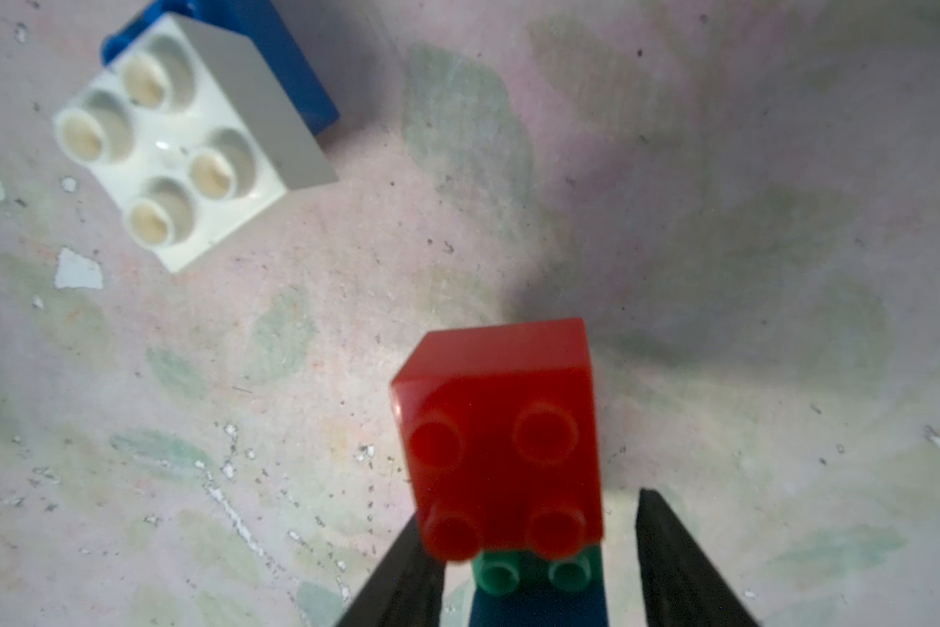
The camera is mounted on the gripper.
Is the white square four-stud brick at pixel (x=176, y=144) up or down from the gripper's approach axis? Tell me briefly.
The gripper should go up.
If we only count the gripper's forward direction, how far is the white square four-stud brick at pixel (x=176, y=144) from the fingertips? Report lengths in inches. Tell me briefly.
0.5 in from the fingertips.
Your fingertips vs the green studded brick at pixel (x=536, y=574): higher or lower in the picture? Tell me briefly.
The fingertips are higher in the picture.
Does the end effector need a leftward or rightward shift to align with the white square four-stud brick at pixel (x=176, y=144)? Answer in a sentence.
For the white square four-stud brick at pixel (x=176, y=144), it's left.
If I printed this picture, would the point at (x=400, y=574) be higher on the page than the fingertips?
No.
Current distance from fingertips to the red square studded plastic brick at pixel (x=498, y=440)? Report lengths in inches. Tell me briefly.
About 1.6 in straight-line.
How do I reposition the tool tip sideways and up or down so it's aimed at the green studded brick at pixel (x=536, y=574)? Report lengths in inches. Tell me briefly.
Correction is 0.0 in right and 0.5 in down.
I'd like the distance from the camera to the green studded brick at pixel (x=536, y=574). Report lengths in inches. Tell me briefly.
Depth: 3.7 in.
